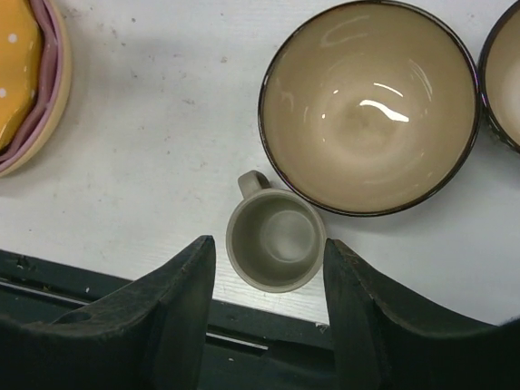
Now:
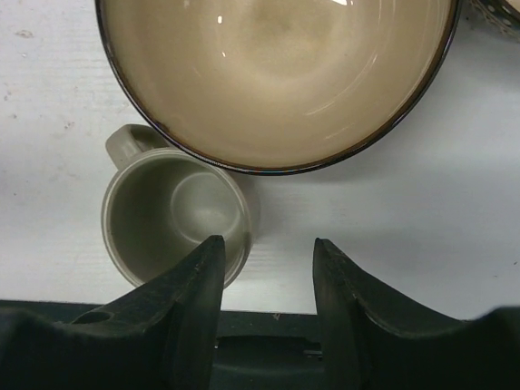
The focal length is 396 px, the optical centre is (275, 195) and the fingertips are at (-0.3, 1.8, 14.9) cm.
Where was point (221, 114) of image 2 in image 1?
[315, 173]
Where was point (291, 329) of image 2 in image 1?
[331, 342]
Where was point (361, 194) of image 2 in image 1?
[400, 245]
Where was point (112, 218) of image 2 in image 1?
[234, 234]
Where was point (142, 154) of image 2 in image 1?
[262, 190]
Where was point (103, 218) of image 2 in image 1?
[229, 230]
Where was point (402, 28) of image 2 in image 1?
[441, 139]
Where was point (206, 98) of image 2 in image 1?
[307, 161]
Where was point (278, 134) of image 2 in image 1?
[350, 191]
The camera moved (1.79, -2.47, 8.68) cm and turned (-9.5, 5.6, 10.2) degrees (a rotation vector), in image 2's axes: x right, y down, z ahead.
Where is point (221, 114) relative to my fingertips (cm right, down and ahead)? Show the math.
In image 1: (315, 173)
Lens distortion: small
Corrected for the turn = (315, 173) rotated by (9.5, -5.6, -10.2) degrees = (266, 103)
Parallax in x = 266 - 221 = 45 px
Pixels from centre = 266 - 275 = -9 px
Depth = (focal length · move right - pixels from centre · move ahead) / parallax = (396 · 1.79 - (-9) · 8.68) / 45 = (708.84 - (-78.12)) / 45 = 786.96 / 45 = 17.5 cm
Right of the camera = (x - centre x) · depth / focal length = (221 - 275) · 17.5 / 396 = -2.4 cm
Down from the camera = (y - centre y) · depth / focal length = (114 - 195) · 17.5 / 396 = -3.6 cm
From the fingertips = (right, down, depth) - fingertips = (-2.4, -3.6, 17.5) - (-0.3, 1.8, 14.9) = (-2.1, -5.4, 2.6) cm
Between the fingers? no
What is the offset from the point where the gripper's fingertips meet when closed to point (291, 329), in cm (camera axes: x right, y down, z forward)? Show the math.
In image 1: (331, 342)
Lens distortion: small
Corrected for the turn = (331, 342) rotated by (9.5, -5.6, -10.2) degrees = (309, 262)
Parallax in y = 262 - 329 = -67 px
Pixels from centre = 262 - 195 = 67 px
Depth = (focal length · move down - pixels from centre · move ahead) / parallax = (396 · (-2.47) - 67 · 8.68) / (-67) = (-978.12 - 581.56) / (-67) = -1559.68 / (-67) = 23.3 cm
Right of the camera = (x - centre x) · depth / focal length = (291 - 275) · 23.3 / 396 = 0.9 cm
Down from the camera = (y - centre y) · depth / focal length = (329 - 195) · 23.3 / 396 = 7.9 cm
From the fingertips = (right, down, depth) - fingertips = (0.9, 7.9, 23.3) - (-0.3, 1.8, 14.9) = (1.2, 6.1, 8.4) cm
Between the fingers? no
